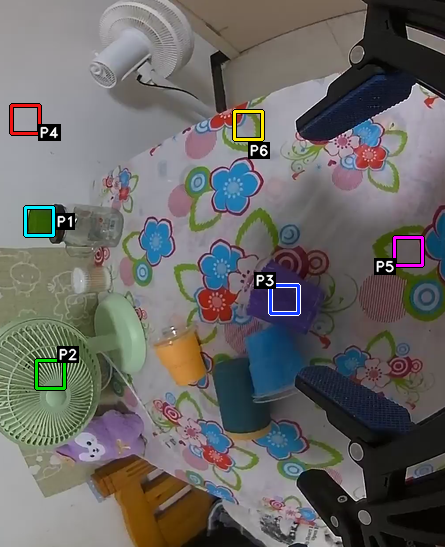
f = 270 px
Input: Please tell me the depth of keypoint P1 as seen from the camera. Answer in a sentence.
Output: From the viewpoint of this photo, keypoint P1 is 38.1 centimetres away.
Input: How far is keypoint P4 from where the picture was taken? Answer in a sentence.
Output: The camera's distance to keypoint P4 comes out to 43.1 centimetres.
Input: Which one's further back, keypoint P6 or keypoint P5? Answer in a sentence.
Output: Between keypoint P6 and keypoint P5, the greater distance from the camera belongs to keypoint P6.
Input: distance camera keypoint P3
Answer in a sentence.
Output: Keypoint P3 sits 27.2 centimetres from the camera.
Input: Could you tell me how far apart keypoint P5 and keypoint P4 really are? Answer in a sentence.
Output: Keypoint P5 and keypoint P4 sit about 76.6 centimetres from each other.
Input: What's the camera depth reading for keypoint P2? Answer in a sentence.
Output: Relative to the camera, keypoint P2 sits at a depth of 30.5 centimetres.
